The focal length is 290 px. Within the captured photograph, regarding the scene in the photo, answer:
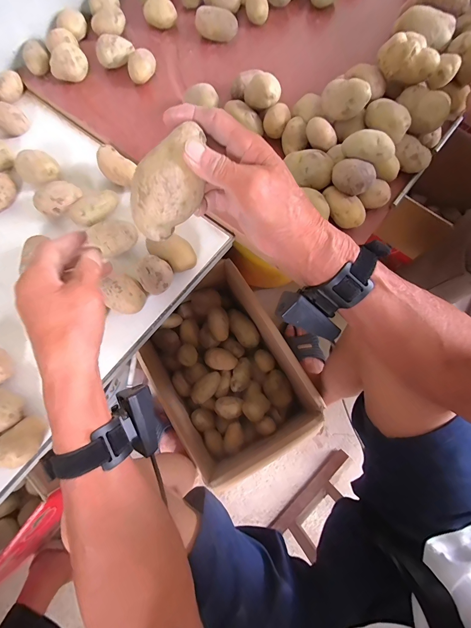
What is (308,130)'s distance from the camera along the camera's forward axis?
487 millimetres

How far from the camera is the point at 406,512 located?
1.230 ft

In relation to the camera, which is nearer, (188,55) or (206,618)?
(206,618)

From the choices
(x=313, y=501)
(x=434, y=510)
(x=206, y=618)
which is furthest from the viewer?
(x=313, y=501)

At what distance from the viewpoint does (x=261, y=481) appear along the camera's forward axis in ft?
2.487

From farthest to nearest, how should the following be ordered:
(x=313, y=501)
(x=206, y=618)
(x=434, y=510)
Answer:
(x=313, y=501) → (x=434, y=510) → (x=206, y=618)

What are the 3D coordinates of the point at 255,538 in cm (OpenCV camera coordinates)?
(2.8, 31.2, 40.0)

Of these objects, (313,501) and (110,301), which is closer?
(110,301)

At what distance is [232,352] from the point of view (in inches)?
28.02

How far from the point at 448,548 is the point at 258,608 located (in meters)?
0.231

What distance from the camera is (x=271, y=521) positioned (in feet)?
2.432

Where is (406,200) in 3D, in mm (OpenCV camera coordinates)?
(407, -272, 687)

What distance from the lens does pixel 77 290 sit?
0.258 meters

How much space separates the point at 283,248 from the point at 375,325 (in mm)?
119

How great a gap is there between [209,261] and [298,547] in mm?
665

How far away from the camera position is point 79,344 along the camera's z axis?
24.4 centimetres

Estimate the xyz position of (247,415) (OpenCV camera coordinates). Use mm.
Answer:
(27, 227, 648)

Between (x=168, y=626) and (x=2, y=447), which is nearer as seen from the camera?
(x=168, y=626)

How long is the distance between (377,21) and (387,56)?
330mm

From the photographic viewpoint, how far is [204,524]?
0.353 meters

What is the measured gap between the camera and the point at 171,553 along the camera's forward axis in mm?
263

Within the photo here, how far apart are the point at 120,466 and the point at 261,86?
58.6 cm

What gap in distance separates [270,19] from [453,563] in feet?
3.294
